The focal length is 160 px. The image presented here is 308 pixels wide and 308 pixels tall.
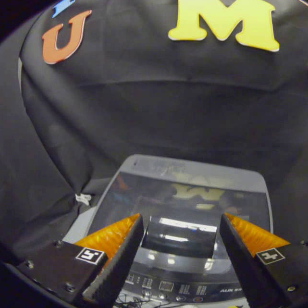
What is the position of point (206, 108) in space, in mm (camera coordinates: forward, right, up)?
(522, 187, 195)

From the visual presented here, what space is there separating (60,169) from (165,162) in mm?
832

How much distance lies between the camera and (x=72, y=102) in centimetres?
61.5

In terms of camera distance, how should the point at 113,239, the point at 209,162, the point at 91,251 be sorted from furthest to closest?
1. the point at 209,162
2. the point at 113,239
3. the point at 91,251

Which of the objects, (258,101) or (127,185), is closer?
(127,185)

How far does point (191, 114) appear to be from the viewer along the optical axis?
55.6 centimetres

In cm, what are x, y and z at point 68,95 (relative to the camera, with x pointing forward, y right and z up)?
(59.3, -42.2, 30.6)

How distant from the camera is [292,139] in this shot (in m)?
0.499

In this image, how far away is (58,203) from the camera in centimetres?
83.0

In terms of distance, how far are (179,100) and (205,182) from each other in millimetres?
363

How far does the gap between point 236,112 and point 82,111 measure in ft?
2.189

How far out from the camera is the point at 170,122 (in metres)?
0.605

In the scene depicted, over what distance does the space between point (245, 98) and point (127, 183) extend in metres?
0.502

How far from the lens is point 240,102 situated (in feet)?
1.533

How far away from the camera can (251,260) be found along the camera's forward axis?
0.184 ft

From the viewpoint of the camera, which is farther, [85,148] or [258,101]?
[85,148]

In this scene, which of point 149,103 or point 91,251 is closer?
point 91,251

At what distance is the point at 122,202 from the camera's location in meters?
0.326

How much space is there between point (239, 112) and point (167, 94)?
11.01 inches

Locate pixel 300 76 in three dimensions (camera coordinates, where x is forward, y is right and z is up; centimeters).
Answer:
(29.5, 51.8, 35.1)

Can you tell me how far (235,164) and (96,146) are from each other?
73.3 centimetres

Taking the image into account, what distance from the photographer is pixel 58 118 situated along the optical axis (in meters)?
0.697

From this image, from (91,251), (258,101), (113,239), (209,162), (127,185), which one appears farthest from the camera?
(209,162)
